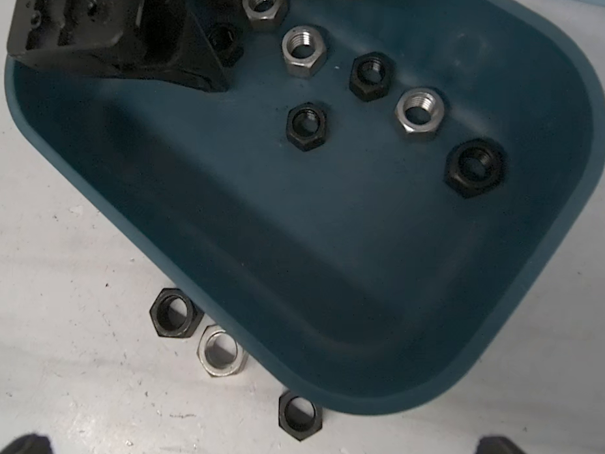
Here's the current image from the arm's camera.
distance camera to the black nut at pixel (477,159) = 0.224 m
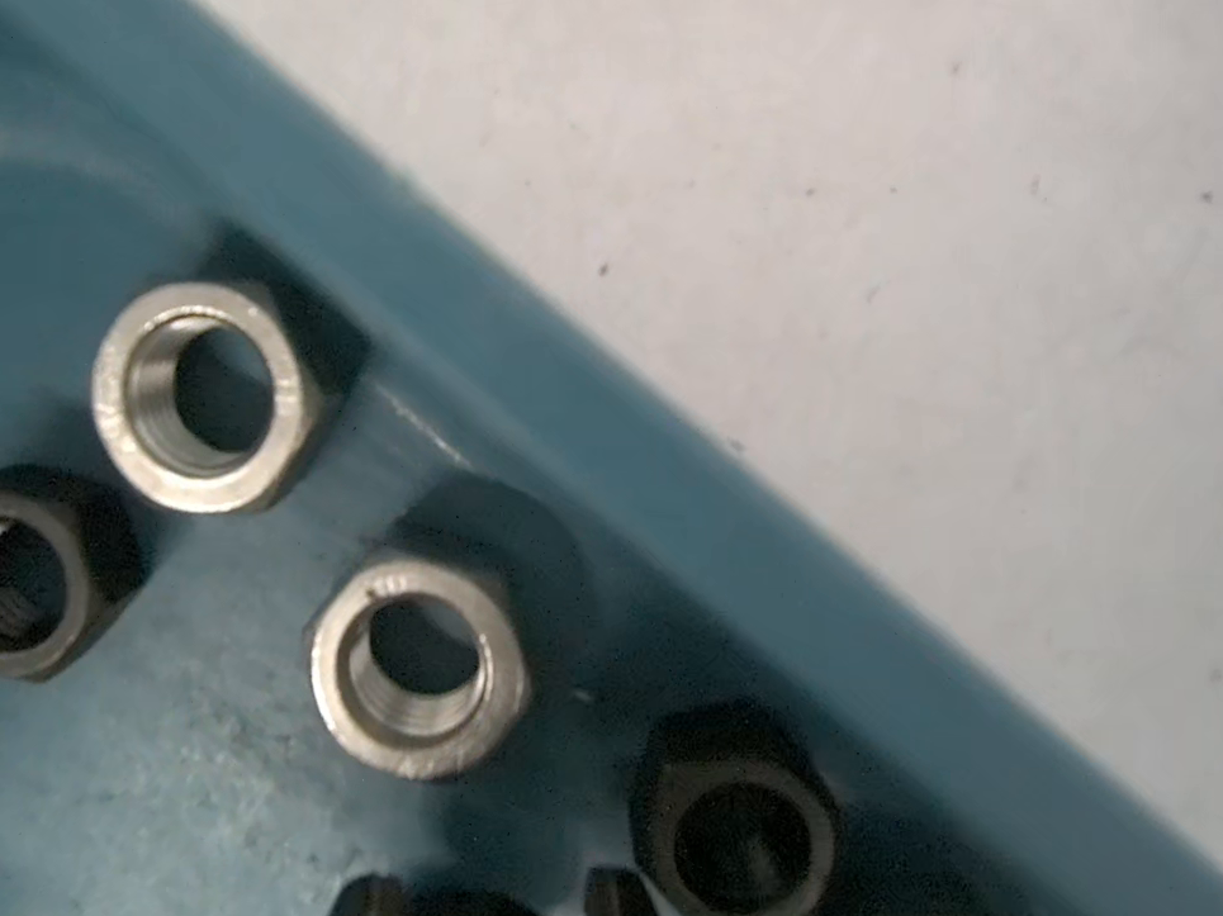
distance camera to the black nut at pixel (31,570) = 0.104 m
